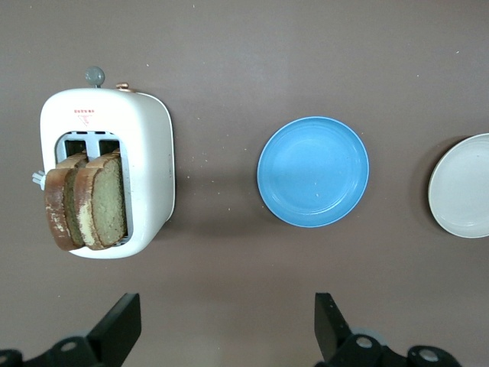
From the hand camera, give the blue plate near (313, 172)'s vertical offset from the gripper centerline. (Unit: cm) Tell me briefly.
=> About 5.5 cm up.
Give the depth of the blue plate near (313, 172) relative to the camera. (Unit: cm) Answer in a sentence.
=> I'd say 54.0 cm.
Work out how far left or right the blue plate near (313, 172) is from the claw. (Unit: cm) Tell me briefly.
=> 13.1 cm to the right, roughly.
